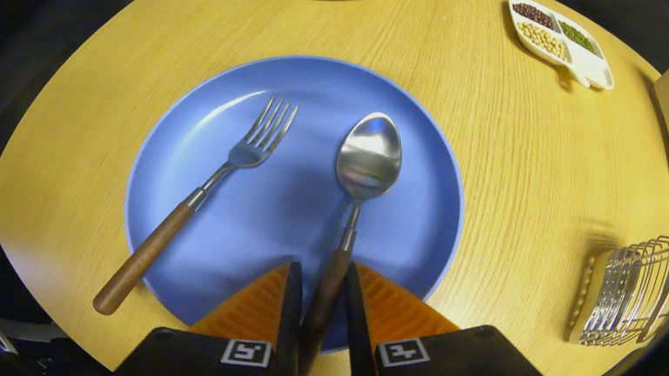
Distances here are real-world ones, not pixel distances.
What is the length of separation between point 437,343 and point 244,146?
0.166 metres

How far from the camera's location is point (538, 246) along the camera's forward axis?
0.157m

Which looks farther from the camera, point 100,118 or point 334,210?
point 100,118

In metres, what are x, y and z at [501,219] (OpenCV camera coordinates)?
(0.110, 0.027, 0.165)

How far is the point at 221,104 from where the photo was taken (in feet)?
0.609

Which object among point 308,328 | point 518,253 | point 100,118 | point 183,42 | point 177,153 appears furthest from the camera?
point 183,42

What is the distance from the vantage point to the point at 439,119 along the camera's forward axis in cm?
19.3

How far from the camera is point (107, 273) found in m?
0.157

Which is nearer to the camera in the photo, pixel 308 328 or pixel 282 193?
pixel 308 328

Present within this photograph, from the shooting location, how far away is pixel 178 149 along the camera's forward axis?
0.581ft

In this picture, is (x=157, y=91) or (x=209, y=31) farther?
(x=209, y=31)

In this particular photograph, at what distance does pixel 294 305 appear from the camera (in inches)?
4.48

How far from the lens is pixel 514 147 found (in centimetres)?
18.3

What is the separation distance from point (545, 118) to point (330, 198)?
20.2 centimetres

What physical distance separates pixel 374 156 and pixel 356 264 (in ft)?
0.246

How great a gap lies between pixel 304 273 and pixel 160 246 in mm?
84

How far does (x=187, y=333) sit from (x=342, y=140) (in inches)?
5.99

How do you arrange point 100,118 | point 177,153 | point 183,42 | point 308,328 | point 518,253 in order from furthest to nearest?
1. point 183,42
2. point 100,118
3. point 177,153
4. point 518,253
5. point 308,328

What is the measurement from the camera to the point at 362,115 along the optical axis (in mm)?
186

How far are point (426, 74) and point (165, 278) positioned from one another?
256 millimetres

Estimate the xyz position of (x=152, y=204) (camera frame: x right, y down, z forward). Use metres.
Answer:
(-0.121, 0.016, 0.163)

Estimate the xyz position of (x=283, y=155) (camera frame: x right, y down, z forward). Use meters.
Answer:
(-0.033, -0.024, 0.181)

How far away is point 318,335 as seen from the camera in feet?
0.381
